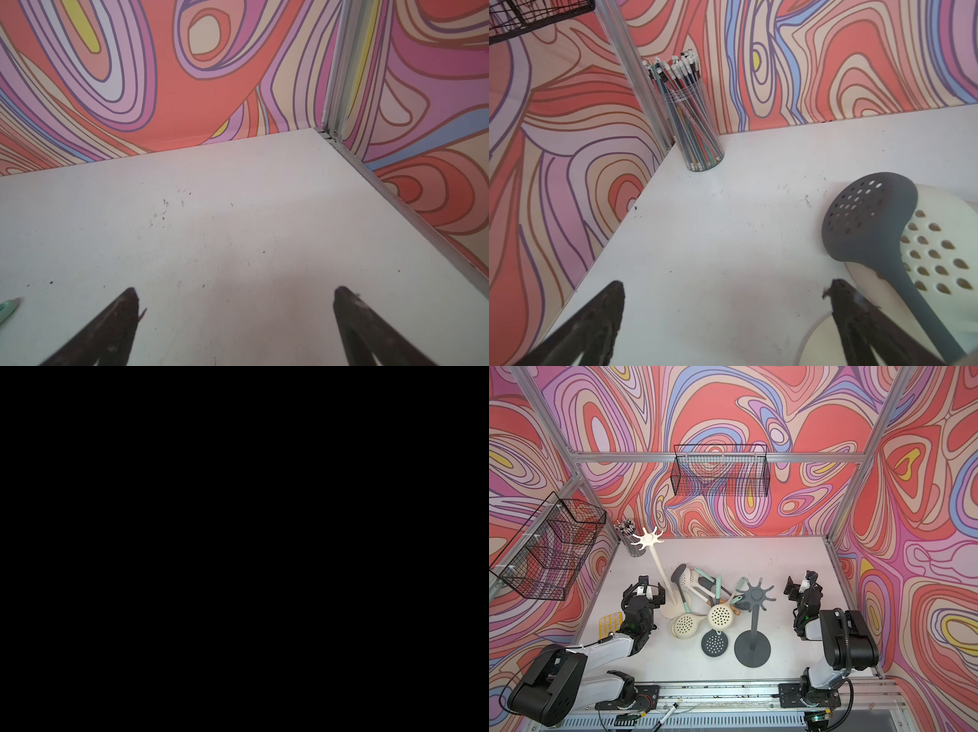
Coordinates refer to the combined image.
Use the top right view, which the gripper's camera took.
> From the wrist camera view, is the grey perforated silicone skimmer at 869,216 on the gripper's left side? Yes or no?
no
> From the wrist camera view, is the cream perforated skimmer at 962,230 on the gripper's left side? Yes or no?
no
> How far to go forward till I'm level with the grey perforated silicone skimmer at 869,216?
about 9.4 centimetres
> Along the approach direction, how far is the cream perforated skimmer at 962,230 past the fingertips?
about 5.9 centimetres
